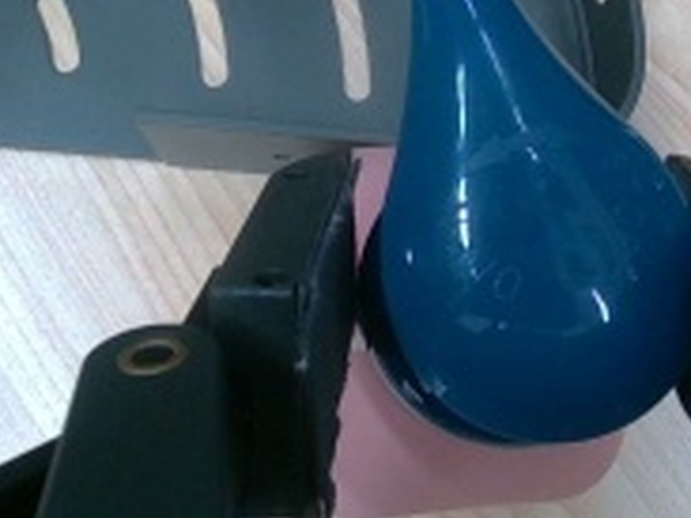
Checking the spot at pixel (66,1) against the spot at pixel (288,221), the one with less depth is the spot at pixel (288,221).
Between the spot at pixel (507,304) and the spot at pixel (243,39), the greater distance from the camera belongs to the spot at pixel (243,39).
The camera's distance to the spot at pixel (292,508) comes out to 8.0 centimeters.
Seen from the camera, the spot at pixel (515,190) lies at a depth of 8.5 centimeters.
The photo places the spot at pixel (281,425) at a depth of 7.7 centimeters.
